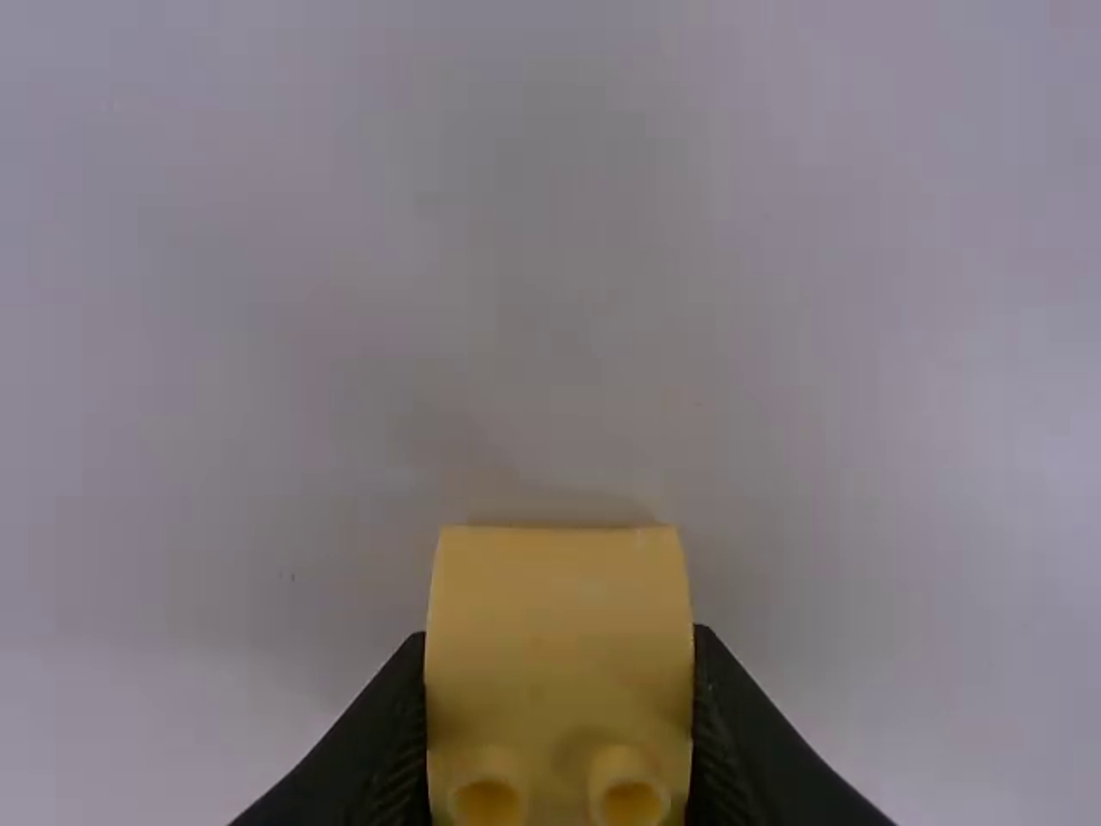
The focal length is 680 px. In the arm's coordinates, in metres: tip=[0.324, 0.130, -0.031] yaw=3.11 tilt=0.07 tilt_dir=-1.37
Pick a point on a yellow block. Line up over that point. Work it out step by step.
Yellow block: pixel (559, 622)
Where the gripper would land: (557, 668)
Error right in the picture ≈ 0.000 m
Error up in the picture ≈ 0.017 m
Picture right, in the arm's axes = (cos(yaw), sin(yaw)) = (cos(3.11), sin(3.11)) = (-1.000, 0.032)
Picture up, in the arm's axes = (-sin(yaw), cos(yaw)) = (-0.032, -1.000)
Move = error right × picture right + error up × picture up = 0.000 × (-1.000, 0.032) + 0.017 × (-0.032, -1.000) = (-0.001, -0.017) m
Goal = tip + move = (0.324, 0.130) + (-0.001, -0.017) = (0.323, 0.113) m
Length of the move = √((-0.001)² + (-0.017)²) = 0.017 m
Lined up to begin with (within 0.02 m)? 0.017 < 0.02, so yes
